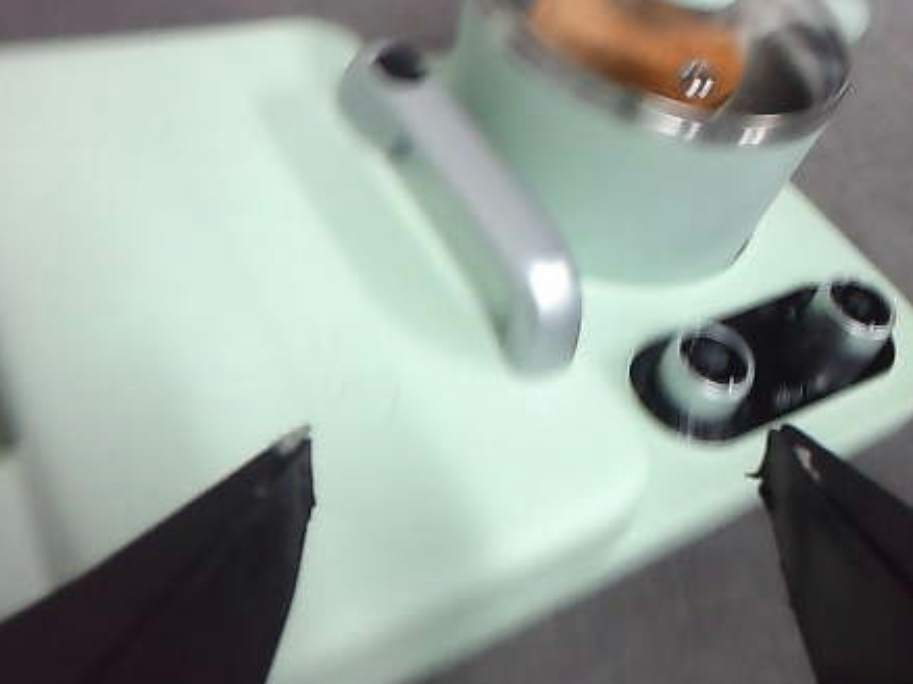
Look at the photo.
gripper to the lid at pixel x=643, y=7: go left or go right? Right.
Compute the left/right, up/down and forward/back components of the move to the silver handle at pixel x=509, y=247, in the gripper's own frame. 0.4 inches to the left, then 1.3 inches down, then 6.4 inches forward.
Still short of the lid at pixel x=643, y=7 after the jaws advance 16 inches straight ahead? Nope.
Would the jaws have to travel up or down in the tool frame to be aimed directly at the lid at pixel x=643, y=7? Up.
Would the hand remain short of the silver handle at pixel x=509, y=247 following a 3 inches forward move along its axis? Yep.
